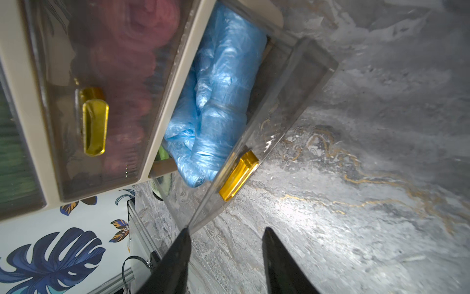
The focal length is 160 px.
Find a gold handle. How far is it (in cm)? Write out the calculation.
Position in the image: (95, 108)
Edge pixels: (93, 87), (98, 155)
Span in pixels = sqrt((98 - 93)**2 + (155 - 87)**2) = 68 px
Real span ~ 4.4 cm
Distance = focal length * real span / span in pixels = 160 * 4.4 / 68 = 10.4 cm
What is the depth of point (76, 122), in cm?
10.9
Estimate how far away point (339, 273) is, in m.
0.137
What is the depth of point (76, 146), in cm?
11.8
